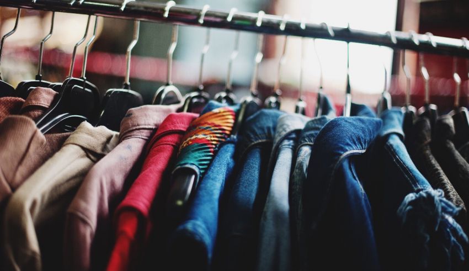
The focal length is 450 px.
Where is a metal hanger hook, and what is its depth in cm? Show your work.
Pixel: (204, 46)
Edges: (201, 89), (206, 5)
Apparent size = √((206 − 201)² + (89 − 5)²) = 84 px
Real size ≈ 12.4 cm
Distance = focal length × real size ÷ apparent size = 450 × 12.4 ÷ 84 = 66.4 cm
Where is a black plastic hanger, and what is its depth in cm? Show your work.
Pixel: (73, 100)
Edges: (46, 132), (97, 17)
Apparent size = √((97 − 46)² + (132 − 17)²) = 126 px
Real size ≈ 16.1 cm
Distance = focal length × real size ÷ apparent size = 450 × 16.1 ÷ 126 = 57.5 cm
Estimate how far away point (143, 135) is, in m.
0.53
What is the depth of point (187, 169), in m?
0.46
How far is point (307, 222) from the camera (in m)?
0.44
